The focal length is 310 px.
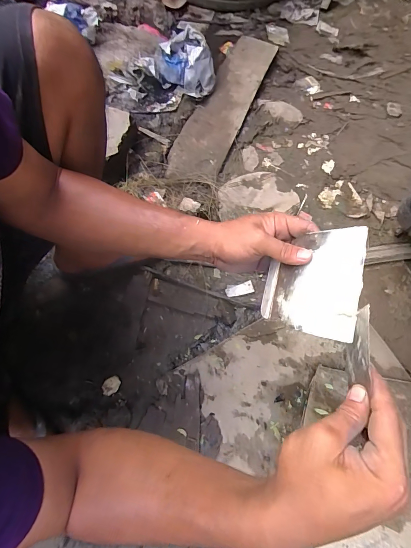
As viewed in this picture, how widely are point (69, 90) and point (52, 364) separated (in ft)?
1.77

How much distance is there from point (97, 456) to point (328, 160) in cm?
95.6

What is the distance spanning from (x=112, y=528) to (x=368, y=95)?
135.4cm

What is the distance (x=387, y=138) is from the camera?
1.02 meters

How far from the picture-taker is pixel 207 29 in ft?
3.90

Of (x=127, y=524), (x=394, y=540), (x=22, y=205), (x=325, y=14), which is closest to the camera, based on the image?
(x=127, y=524)

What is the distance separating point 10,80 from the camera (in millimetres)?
347

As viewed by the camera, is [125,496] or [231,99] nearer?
[125,496]

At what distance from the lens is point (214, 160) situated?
3.027 feet

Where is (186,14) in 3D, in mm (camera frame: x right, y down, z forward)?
(-75, -1006, 1206)

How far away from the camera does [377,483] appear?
8.46 inches

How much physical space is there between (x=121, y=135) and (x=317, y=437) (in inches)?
32.17

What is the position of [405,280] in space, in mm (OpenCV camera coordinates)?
(506, 16, 789)

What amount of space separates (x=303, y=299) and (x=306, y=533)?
20.9cm

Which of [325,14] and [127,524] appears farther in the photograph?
[325,14]

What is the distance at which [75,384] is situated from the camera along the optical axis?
2.161 ft

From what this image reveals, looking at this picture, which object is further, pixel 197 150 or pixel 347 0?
pixel 347 0

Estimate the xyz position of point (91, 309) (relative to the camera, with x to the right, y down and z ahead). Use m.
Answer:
(-0.268, 0.084, 0.731)

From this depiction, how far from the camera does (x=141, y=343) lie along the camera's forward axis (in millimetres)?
708

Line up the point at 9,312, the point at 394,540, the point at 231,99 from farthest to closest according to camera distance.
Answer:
the point at 231,99, the point at 9,312, the point at 394,540

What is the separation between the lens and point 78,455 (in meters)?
0.33

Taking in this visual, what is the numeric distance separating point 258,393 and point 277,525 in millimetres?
443

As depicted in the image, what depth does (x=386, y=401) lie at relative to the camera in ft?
0.80
